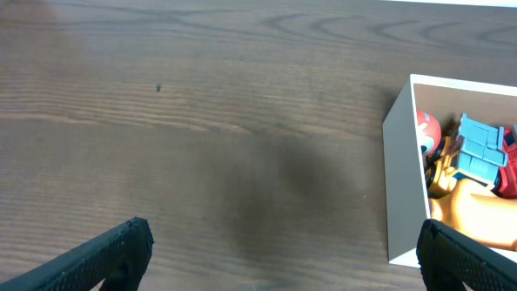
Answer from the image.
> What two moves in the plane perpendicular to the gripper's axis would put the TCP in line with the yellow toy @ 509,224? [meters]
0.201 right, 0.106 down
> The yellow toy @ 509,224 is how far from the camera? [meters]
0.245
